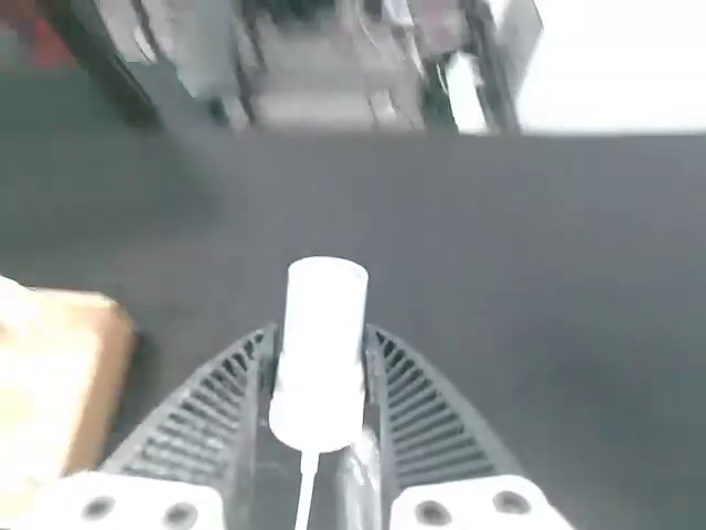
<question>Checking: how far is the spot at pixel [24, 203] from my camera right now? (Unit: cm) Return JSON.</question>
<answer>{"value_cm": 46.6}</answer>
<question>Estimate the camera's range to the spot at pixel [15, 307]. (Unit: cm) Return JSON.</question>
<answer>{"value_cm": 40.2}</answer>
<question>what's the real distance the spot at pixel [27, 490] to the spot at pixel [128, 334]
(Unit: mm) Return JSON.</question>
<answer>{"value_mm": 126}</answer>
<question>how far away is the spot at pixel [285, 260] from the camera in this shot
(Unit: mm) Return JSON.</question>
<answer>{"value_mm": 425}</answer>
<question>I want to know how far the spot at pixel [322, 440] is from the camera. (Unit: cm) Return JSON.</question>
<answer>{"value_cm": 11.5}</answer>
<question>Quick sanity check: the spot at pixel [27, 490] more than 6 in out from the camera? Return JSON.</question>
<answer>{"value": true}</answer>
